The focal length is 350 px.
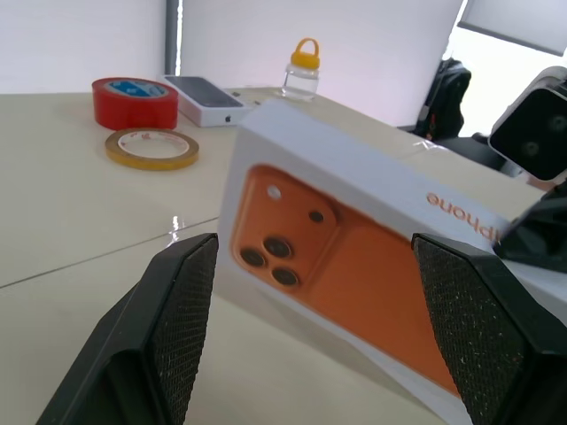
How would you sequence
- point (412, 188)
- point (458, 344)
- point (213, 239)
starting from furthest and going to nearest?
point (412, 188)
point (213, 239)
point (458, 344)

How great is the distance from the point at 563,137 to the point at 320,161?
0.14 metres

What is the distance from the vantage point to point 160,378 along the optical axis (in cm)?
6.1

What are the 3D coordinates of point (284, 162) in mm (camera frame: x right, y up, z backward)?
(0, 21, -143)

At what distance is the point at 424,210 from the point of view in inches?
5.32

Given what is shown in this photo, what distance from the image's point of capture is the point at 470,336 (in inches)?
2.85

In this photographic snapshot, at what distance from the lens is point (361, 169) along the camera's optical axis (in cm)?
14.2

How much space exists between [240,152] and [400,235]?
74mm

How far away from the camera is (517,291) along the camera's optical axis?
0.07m

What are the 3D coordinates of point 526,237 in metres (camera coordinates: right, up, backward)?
(0.091, -0.009, -0.130)

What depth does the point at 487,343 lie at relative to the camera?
6.7 cm

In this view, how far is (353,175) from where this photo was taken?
0.454 feet

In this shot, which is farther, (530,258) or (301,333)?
(301,333)

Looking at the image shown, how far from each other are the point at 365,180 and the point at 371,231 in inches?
0.85

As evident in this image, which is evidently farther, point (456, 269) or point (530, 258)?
point (530, 258)

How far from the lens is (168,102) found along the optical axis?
19.00 inches

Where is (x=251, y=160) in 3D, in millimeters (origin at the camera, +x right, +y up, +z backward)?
(-14, 23, -150)

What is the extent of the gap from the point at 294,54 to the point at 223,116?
1.018ft

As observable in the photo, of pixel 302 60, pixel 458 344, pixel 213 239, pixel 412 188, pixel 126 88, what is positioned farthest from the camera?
pixel 302 60

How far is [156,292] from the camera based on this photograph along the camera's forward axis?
0.218 feet

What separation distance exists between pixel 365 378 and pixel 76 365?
0.20 m

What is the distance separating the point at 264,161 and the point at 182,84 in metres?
0.52

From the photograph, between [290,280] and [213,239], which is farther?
[290,280]
